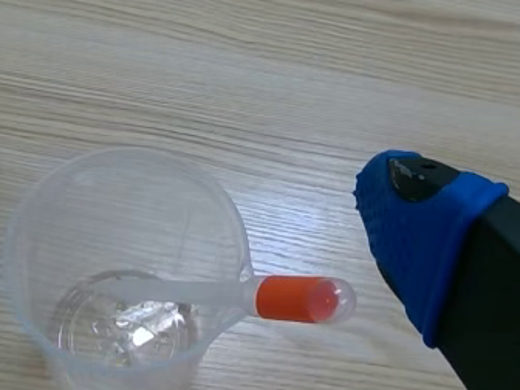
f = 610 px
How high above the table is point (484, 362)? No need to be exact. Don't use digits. eighteen centimetres
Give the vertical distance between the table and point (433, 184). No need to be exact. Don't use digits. nineteen centimetres
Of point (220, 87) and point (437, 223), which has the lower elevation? point (220, 87)
